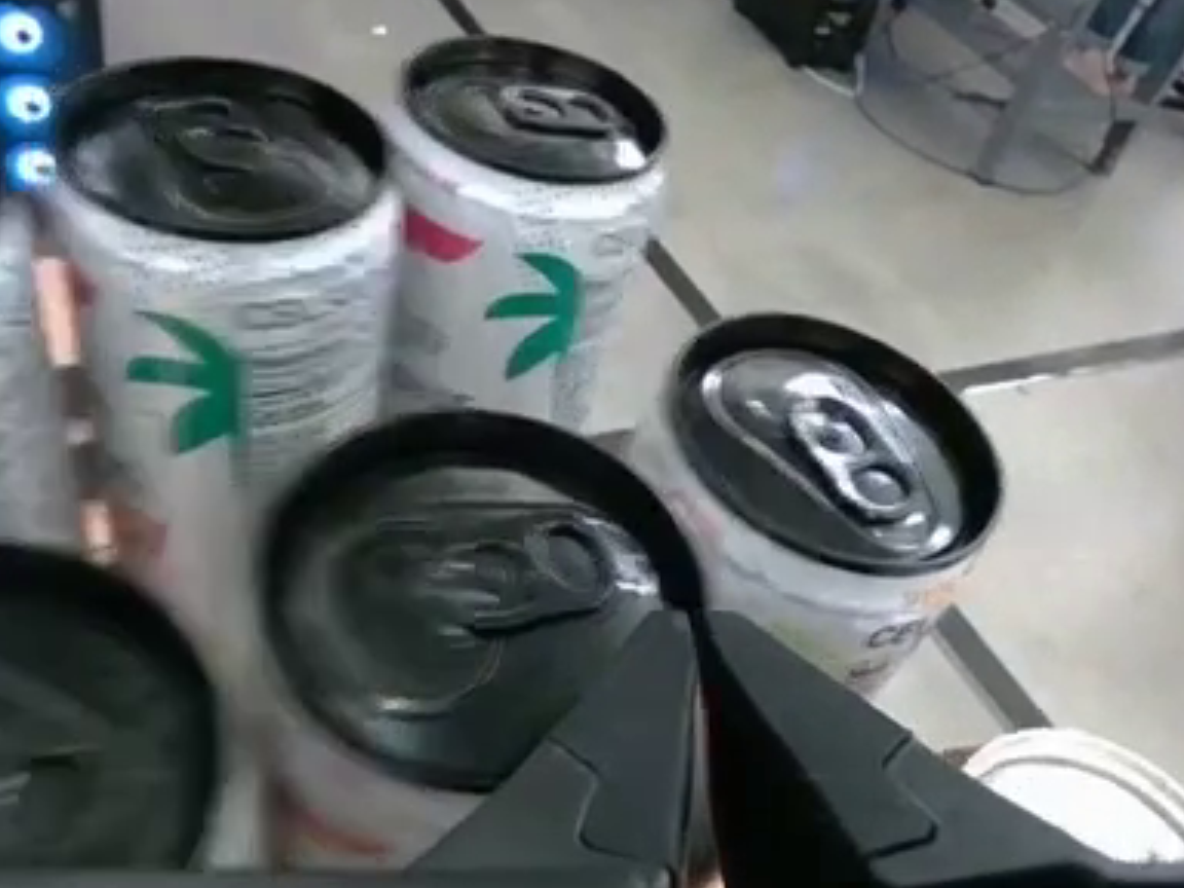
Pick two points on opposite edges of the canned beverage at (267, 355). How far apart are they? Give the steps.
Physical span ≈ 4.8 cm
Edges: (97, 388), (382, 333)
Span in the image = √((382 - 97)² + (388 - 333)²) = 290 px
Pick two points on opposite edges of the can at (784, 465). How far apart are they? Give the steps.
Physical span ≈ 4.9 cm
Edges: (660, 391), (962, 572)
Span in the image = √((962 - 660)² + (572 - 391)²) = 352 px
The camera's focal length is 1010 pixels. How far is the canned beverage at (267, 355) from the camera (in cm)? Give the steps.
Distance = focal length · physical span / span in the image = 1010 · 4.8 / 290 = 16.7 cm
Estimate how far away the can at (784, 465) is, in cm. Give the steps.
Distance = focal length · physical span / span in the image = 1010 · 4.9 / 352 = 14.1 cm
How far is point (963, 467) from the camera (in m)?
0.152
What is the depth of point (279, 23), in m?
2.591
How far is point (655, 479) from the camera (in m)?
0.143
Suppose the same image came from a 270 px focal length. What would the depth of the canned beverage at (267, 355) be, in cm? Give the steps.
Distance = focal length · physical span / span in the image = 270 · 4.8 / 290 = 4.5 cm
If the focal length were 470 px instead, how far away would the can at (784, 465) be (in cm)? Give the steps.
Distance = focal length · physical span / span in the image = 470 · 4.9 / 352 = 6.5 cm
